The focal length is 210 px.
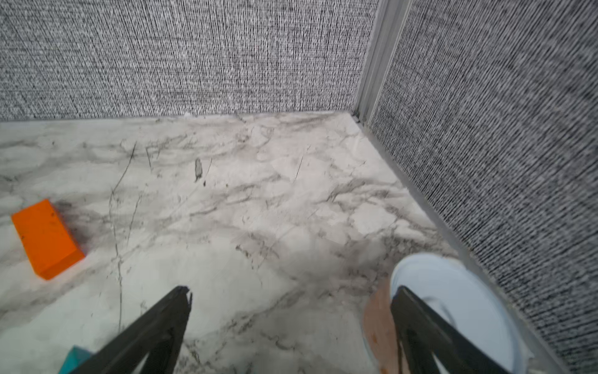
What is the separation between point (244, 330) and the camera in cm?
16.8

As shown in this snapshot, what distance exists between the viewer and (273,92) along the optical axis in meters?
0.38

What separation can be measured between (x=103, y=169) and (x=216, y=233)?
19.7 centimetres

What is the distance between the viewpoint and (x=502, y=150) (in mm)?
236

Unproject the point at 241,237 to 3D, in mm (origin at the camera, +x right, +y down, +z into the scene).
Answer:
(-54, 55, 225)

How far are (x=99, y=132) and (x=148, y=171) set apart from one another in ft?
0.47

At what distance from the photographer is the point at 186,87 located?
359 mm

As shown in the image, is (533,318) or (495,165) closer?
(533,318)

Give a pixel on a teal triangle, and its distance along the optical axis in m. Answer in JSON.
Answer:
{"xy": [76, 356], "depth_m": 0.132}

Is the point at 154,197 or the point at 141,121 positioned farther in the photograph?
the point at 141,121

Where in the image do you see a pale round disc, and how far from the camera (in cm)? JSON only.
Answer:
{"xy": [453, 291], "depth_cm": 14.5}

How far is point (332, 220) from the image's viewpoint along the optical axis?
0.25 m

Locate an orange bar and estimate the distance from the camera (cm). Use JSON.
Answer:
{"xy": [46, 237], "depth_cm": 19.8}

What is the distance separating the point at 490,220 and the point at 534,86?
0.450ft

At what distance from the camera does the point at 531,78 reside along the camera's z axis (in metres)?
0.21

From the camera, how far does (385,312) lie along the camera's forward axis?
0.14 meters

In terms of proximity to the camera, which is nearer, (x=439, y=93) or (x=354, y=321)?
(x=354, y=321)

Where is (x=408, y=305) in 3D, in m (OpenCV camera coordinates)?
(0.047, 0.047, 0.084)

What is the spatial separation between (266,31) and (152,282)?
1.130 ft

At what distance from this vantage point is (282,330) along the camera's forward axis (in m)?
0.17
